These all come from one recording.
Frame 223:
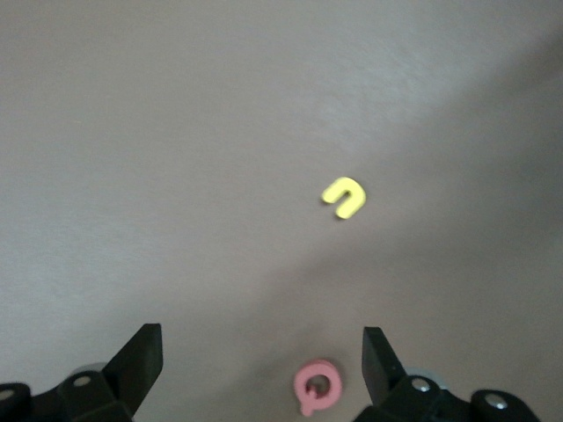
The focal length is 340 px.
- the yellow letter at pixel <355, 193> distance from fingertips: 0.118 m
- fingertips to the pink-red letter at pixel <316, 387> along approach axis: 0.071 m
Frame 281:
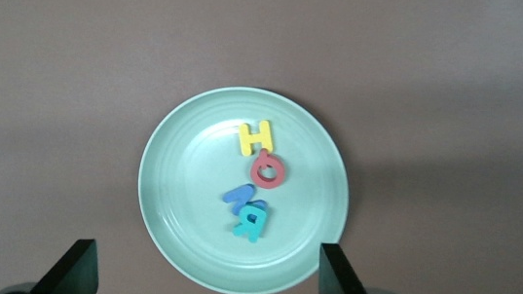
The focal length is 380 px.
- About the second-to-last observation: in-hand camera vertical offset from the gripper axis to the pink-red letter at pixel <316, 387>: Down: 0.067 m
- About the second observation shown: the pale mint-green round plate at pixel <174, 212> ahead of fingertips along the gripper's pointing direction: 0.216 m
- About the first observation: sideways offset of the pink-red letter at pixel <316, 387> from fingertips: Right: 0.033 m
